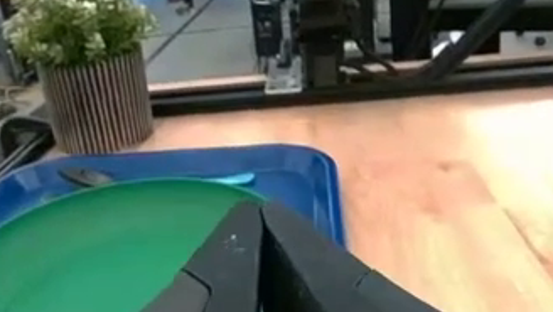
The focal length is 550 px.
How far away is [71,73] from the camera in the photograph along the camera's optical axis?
60.7cm

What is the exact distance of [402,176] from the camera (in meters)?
0.54

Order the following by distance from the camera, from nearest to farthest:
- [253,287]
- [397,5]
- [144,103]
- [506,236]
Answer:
[253,287], [506,236], [144,103], [397,5]

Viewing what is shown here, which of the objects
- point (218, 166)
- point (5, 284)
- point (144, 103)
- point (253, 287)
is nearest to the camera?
point (253, 287)

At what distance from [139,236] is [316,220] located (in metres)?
0.15

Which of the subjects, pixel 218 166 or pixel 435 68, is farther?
pixel 435 68

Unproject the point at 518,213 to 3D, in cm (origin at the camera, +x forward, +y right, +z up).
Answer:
(46.1, 18.8, -4.5)

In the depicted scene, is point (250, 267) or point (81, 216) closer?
point (250, 267)

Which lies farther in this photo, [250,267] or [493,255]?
[493,255]

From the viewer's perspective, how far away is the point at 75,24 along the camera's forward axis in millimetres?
579

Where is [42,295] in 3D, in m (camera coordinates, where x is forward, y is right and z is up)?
(0.382, -0.170, -0.102)

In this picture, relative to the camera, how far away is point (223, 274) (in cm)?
7.4

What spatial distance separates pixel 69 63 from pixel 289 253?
585 millimetres

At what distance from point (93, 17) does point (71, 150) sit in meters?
0.17

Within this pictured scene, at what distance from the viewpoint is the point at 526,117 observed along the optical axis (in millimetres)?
645

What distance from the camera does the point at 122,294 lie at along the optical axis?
384 millimetres

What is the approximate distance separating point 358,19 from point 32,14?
0.40 meters

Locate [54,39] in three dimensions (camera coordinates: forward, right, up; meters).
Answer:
(0.591, -0.253, 0.133)

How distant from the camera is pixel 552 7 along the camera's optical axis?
36.09 inches

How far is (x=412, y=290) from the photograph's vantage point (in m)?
0.38

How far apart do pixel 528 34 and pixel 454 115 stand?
38.4 centimetres

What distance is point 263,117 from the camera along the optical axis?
0.73 metres

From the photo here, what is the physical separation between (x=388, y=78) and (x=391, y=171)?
23.7 cm
